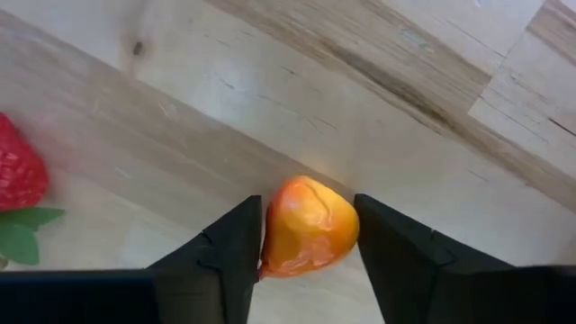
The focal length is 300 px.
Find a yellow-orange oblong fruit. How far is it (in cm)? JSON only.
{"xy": [312, 226], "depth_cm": 8.6}
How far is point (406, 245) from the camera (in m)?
0.070
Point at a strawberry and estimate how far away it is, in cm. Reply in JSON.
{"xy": [22, 169], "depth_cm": 9.2}
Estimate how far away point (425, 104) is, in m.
0.102
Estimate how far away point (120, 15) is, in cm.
9.4
